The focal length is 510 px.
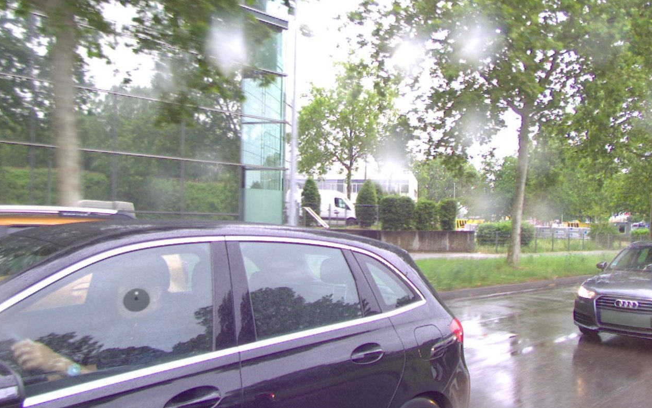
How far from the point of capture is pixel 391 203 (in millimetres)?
27462

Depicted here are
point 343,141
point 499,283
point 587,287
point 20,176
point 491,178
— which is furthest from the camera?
point 491,178

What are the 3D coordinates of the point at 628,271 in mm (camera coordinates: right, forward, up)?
(4030, 6989, -869)

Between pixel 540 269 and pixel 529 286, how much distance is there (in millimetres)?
3922

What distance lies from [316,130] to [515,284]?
27556 mm

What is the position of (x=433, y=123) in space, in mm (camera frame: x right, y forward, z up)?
(3962, 19264, 2821)

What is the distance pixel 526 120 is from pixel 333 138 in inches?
1144

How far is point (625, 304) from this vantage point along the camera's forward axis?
22.5ft

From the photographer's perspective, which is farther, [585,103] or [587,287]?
[585,103]

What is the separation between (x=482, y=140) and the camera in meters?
20.2

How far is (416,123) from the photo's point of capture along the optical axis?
18166 millimetres

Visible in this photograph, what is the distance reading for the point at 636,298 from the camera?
676 cm

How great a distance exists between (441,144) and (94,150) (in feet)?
39.1

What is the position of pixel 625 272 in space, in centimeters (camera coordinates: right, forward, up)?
(397, 695, -89)

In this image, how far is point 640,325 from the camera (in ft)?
22.5

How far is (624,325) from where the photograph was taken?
6869mm

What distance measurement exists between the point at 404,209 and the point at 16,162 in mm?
18382

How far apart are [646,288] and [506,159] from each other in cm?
4358

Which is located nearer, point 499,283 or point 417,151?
point 499,283

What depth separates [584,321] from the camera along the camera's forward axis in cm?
745

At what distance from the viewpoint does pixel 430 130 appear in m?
19.4

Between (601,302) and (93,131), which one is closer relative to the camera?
(601,302)

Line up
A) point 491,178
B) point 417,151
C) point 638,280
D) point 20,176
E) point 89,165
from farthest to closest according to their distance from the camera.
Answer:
point 491,178 → point 417,151 → point 89,165 → point 20,176 → point 638,280
